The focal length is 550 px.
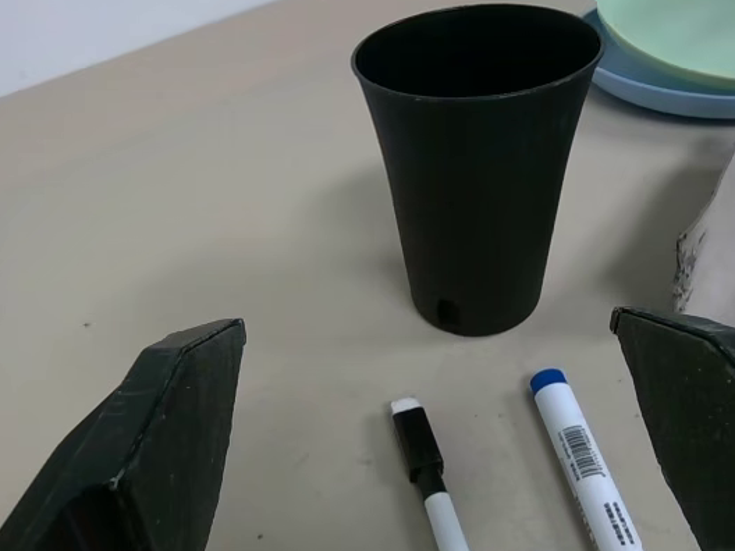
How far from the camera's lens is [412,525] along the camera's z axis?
0.606 ft

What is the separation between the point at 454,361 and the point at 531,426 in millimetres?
41

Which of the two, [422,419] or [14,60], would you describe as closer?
[422,419]

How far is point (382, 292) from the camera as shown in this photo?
26.6cm

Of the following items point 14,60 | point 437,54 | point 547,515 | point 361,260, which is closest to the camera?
point 547,515

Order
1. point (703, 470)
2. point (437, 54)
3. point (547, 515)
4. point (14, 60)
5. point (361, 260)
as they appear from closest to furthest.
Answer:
point (703, 470)
point (547, 515)
point (437, 54)
point (361, 260)
point (14, 60)

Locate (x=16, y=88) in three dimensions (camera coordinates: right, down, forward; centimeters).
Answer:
(-35.2, -18.8, 54.7)

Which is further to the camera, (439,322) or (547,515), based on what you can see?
(439,322)

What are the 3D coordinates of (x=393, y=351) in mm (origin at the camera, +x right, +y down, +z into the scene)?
(11, 33, 239)

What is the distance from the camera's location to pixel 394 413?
20.7cm

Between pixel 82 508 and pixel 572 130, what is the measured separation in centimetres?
17.9

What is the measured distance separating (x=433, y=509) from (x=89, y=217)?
28.1cm

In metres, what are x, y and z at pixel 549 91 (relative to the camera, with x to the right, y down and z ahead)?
(0.054, -0.055, 0.163)

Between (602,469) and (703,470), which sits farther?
(602,469)

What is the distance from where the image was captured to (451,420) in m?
0.211

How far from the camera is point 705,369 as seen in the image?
0.075m

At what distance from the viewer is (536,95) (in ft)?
0.535

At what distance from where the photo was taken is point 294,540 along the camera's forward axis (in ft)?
0.613

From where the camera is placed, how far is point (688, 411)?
80 millimetres

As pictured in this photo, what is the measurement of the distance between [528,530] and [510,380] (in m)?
0.059

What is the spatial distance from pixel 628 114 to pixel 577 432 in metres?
0.241

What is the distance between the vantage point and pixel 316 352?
24.4 cm

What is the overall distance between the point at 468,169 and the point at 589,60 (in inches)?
2.17
